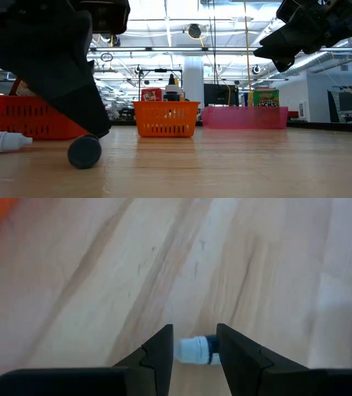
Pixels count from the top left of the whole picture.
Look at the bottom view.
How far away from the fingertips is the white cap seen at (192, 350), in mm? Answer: Looks like 13 millimeters.
